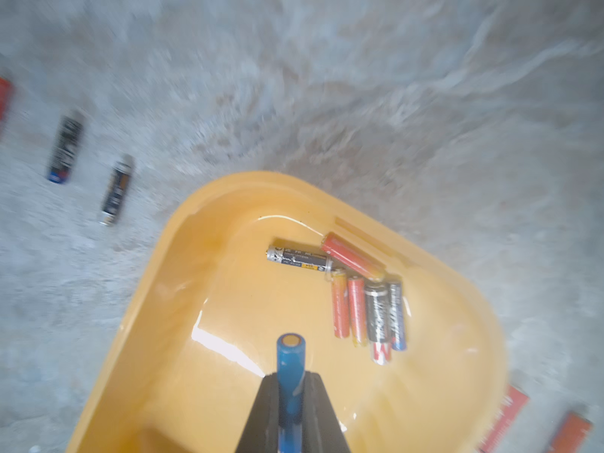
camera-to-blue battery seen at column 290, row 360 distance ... 8 cm
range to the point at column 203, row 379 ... 19 cm
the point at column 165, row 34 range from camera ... 18 cm
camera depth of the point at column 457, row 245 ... 18 cm
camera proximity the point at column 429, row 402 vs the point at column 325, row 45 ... the point at column 429, row 402
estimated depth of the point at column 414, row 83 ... 17 cm
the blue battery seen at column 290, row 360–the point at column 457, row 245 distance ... 14 cm
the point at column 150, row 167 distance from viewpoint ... 18 cm
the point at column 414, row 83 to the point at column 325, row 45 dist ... 6 cm
